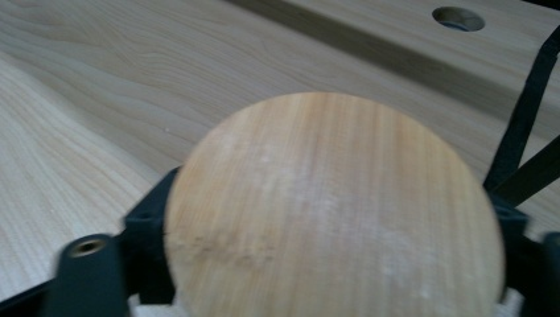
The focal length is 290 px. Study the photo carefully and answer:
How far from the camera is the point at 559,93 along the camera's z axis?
10.09 inches

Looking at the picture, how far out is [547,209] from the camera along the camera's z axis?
7.22 inches

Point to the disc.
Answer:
(330, 192)

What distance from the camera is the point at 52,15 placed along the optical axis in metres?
0.302

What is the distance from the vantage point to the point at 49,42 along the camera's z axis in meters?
0.270

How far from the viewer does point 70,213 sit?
0.168 m

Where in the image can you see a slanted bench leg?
(521, 124)

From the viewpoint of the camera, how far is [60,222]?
16.4cm

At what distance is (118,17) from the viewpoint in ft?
0.982

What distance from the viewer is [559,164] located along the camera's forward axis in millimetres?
115
